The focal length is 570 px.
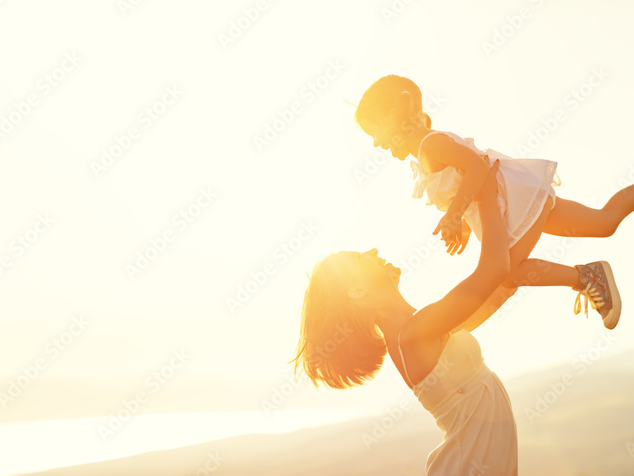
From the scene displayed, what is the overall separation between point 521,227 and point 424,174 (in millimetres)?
648

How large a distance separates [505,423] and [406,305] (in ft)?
2.23

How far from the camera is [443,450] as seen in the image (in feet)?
8.16

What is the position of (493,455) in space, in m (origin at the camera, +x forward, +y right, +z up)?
(2.43, 0.76, -0.93)

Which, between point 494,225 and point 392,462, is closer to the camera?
point 494,225

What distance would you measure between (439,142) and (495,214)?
0.48 meters

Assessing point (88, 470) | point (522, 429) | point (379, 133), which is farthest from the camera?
point (522, 429)

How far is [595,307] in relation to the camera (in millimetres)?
2918

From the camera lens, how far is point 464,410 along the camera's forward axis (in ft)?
8.08

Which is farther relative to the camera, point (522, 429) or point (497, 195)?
point (522, 429)

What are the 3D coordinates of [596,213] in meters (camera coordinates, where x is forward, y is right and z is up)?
(3.09, 1.54, 0.14)

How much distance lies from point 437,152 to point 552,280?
89 cm

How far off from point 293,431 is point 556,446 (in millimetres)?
4491

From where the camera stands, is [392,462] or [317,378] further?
[392,462]

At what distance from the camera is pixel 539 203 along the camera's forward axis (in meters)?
2.97

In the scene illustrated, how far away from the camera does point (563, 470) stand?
857cm

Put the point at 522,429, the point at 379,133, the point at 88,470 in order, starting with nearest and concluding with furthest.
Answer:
the point at 379,133 → the point at 88,470 → the point at 522,429

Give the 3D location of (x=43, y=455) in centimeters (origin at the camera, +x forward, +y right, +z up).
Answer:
(862, -400, -319)

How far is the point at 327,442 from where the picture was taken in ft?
31.8

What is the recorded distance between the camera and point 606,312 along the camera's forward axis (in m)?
2.89

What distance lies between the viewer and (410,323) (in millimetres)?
2467

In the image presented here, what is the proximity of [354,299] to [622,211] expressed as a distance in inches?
62.8

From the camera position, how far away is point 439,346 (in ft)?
8.12
